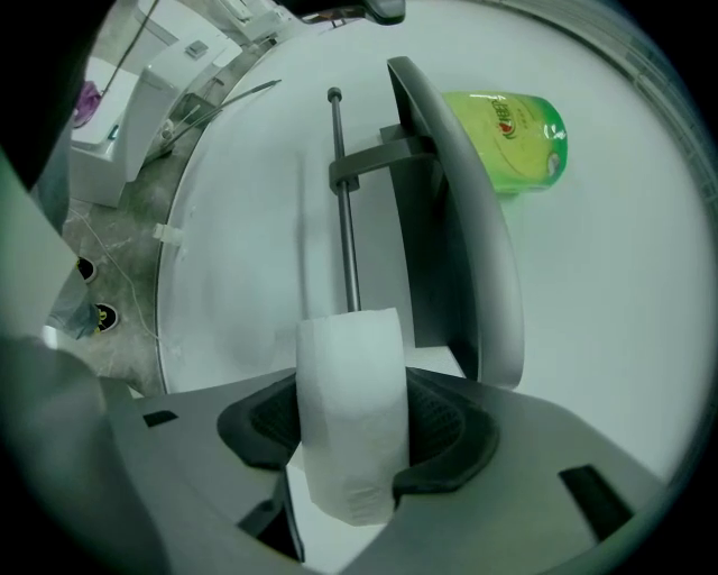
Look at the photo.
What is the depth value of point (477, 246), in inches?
It's about 2.5 in away.
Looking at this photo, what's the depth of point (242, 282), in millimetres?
244 mm from the camera.
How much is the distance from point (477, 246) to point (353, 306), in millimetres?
Just about 77 mm.
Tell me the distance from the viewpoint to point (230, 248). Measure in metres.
Looks like 0.266 m.
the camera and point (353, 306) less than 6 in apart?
yes
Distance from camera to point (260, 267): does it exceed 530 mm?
no
